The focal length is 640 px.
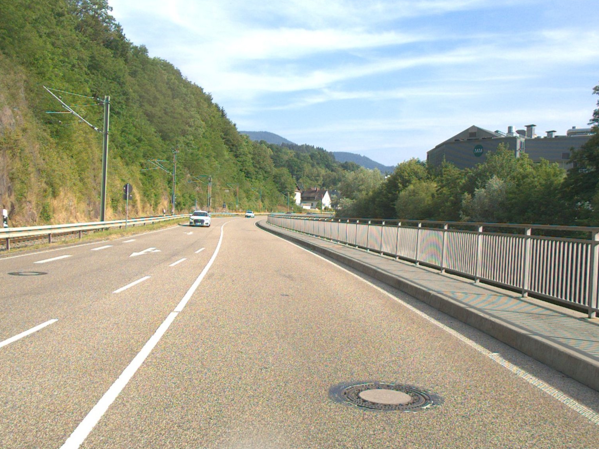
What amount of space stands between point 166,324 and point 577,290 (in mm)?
5919

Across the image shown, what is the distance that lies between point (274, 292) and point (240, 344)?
4.45 meters

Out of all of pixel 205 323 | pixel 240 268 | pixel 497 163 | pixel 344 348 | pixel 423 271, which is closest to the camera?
pixel 344 348

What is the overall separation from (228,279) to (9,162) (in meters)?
30.9

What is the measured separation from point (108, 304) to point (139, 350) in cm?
322

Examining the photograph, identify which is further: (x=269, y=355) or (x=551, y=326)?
(x=551, y=326)

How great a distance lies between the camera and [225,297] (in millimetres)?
10783

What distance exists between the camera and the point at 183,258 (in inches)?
733

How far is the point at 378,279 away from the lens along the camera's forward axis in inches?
547

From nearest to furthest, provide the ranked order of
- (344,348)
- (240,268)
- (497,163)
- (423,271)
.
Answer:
1. (344,348)
2. (423,271)
3. (240,268)
4. (497,163)

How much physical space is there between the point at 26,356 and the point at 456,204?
72.6m

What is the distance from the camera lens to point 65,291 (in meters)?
11.1

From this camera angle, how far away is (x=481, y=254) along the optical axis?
13.2m

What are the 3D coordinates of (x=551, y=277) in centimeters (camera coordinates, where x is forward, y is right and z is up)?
(1022, 397, -80)

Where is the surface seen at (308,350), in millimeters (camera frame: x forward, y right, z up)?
(6872, 96, -1293)

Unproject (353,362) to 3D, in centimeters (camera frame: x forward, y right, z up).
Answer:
(636, 54, -131)

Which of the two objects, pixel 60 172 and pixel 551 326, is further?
pixel 60 172

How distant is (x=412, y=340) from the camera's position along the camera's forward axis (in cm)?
749

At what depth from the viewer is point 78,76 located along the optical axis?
252 ft

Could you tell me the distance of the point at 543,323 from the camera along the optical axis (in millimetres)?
7732

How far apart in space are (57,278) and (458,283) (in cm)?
806

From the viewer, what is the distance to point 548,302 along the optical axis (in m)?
9.79
